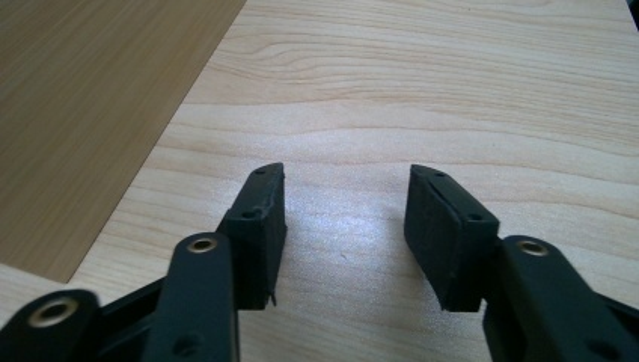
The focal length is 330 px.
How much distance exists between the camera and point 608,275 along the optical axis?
10.2cm

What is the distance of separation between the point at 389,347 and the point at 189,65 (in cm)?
12.9

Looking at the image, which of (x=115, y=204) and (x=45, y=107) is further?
(x=115, y=204)

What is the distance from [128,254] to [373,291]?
7.8 centimetres

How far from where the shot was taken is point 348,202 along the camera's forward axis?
114mm

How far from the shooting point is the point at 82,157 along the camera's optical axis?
0.10 m

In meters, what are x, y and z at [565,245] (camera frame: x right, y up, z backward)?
(0.081, -0.021, -0.107)

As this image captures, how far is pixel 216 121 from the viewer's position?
132mm

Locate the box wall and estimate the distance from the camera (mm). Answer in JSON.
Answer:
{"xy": [91, 113], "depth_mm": 95}

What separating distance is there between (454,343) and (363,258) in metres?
0.03

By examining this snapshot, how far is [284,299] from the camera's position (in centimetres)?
9.8

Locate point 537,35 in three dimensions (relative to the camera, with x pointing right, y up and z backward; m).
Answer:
(0.108, 0.072, -0.160)

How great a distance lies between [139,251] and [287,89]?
0.08 metres

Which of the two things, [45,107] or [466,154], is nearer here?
[45,107]

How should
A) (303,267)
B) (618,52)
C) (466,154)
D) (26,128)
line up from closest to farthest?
(26,128) < (303,267) < (466,154) < (618,52)

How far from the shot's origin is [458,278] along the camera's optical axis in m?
0.07

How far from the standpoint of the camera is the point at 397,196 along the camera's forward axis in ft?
0.38

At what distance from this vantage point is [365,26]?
0.535ft
